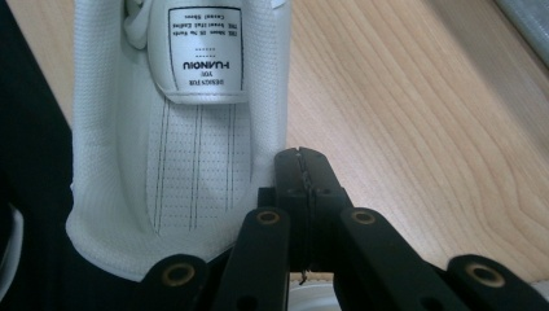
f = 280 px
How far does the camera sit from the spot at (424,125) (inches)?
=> 7.4 inches
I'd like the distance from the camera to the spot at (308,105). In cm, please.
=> 18.6 centimetres
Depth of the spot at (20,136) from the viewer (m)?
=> 0.250 metres
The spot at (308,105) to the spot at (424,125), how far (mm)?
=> 78 millimetres
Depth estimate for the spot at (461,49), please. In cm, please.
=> 19.7 centimetres
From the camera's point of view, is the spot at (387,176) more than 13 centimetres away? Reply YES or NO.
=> YES
